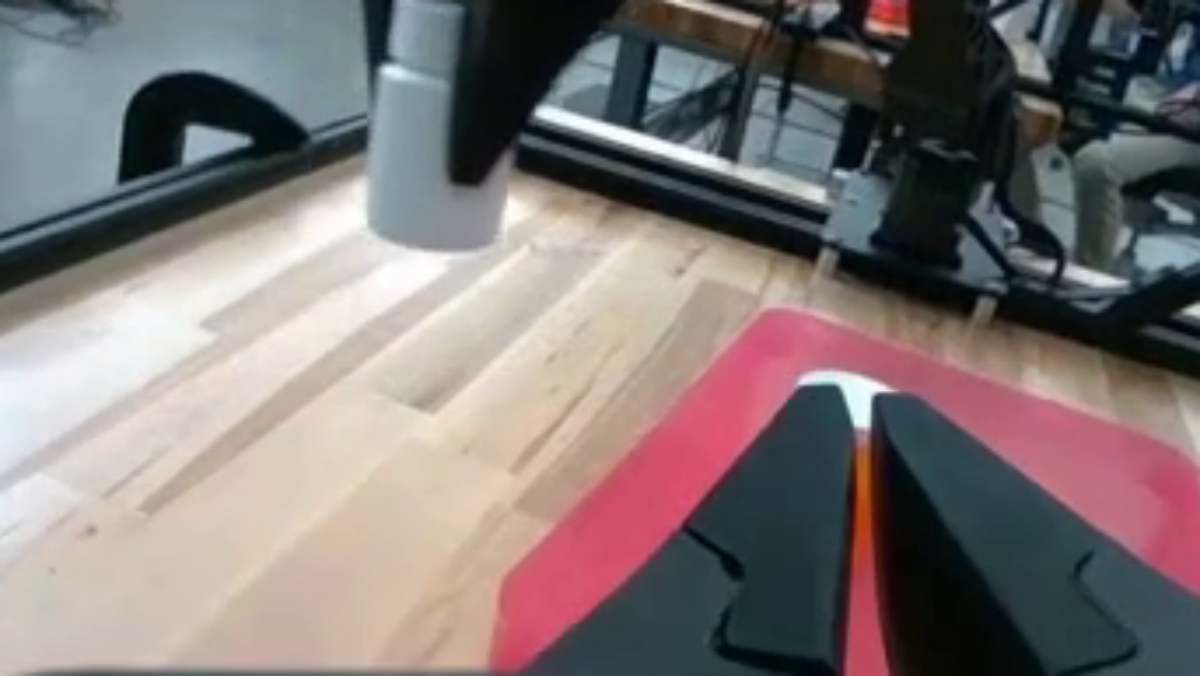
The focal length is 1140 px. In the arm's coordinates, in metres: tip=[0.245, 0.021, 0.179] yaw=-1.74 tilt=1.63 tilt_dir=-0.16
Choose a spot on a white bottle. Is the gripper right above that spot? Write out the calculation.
White bottle: pixel (428, 211)
Spot straight below the gripper: below the picture
Gap right in the picture ≈ -0.098 m
Gap up in the picture ≈ 0.225 m
Picture right, in the arm's axes = (cos(yaw), sin(yaw)) = (cos(-1.74), sin(-1.74)) = (-0.168, -0.986)
Picture up, in the arm's axes = (-sin(yaw), cos(yaw)) = (0.986, -0.168)
Move = gap right * picture right + gap up * picture up = -0.098 * (-0.168, -0.986) + 0.225 * (0.986, -0.168) = (0.238, 0.059) m
Goal = tip + move = (0.245, 0.021) + (0.238, 0.059) = (0.483, 0.080) m
Distance to move = sqrt(0.238^2 + 0.059^2) = 0.245 m
Lined up (within 0.02 m)? 0.245 >= 0.02, so no
